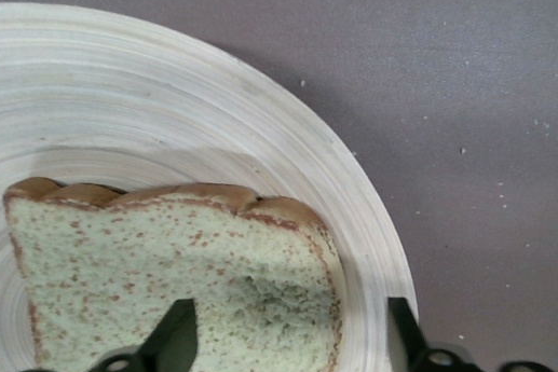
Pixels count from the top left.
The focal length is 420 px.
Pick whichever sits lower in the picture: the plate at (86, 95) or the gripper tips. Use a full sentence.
In the picture, the gripper tips appear lower than the plate at (86, 95).
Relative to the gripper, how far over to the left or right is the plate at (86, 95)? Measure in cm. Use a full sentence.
Centering the tool tip on the plate at (86, 95) calls for a sideways translation of 8.3 centimeters to the left.
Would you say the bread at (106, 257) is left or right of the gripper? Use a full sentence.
To bring the tool in line with the bread at (106, 257), nudge it left.
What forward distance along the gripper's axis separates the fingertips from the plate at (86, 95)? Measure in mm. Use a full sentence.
The approach depth from the fingertips to the plate at (86, 95) is about 15 millimeters.
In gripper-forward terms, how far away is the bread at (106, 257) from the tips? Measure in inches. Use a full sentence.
Along the gripper's pointing direction, the bread at (106, 257) lies ahead of the fingertips by 0.5 inches.
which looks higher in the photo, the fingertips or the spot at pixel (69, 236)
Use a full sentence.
In the photo, the spot at pixel (69, 236) appears higher than the fingertips.
